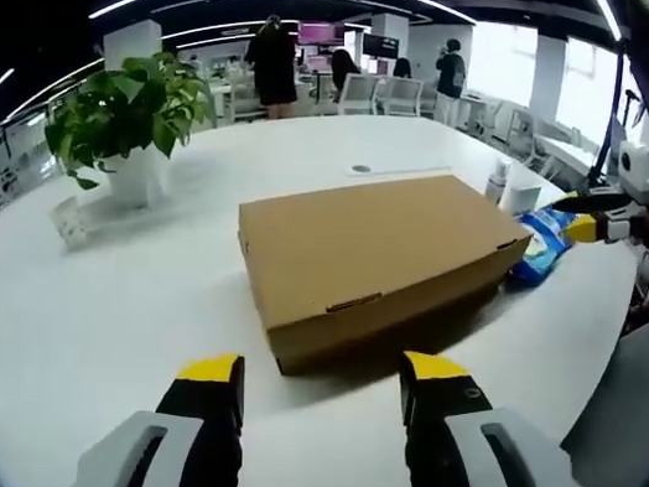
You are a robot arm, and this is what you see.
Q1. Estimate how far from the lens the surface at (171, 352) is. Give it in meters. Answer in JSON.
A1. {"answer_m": 0.218}

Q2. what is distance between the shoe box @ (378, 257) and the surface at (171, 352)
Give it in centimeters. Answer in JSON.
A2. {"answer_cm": 22.4}

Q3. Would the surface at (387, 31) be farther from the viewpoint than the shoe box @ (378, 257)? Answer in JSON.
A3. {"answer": true}

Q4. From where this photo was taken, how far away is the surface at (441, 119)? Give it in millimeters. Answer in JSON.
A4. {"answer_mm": 3430}

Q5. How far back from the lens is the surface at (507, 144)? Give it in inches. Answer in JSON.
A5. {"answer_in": 151.2}

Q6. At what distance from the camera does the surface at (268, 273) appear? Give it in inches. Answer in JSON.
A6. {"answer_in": 7.5}

